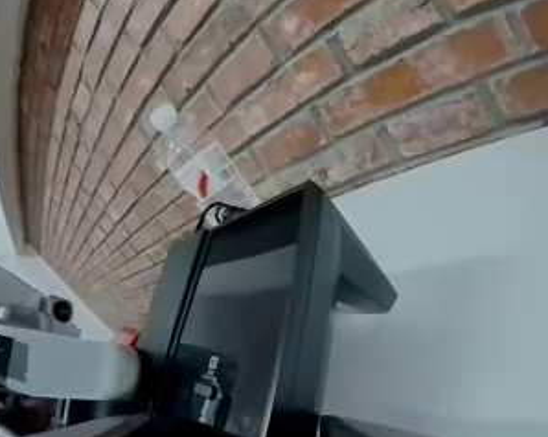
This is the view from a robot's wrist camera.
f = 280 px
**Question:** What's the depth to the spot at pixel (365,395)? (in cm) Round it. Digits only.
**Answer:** 21

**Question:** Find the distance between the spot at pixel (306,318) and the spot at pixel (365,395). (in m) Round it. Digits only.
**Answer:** 0.19

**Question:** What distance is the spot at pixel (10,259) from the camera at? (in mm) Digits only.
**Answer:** 1735

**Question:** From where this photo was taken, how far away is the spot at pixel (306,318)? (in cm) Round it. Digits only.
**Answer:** 9

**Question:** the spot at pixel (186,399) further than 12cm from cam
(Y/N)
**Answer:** N

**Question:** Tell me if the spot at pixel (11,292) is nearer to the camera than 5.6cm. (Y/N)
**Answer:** N

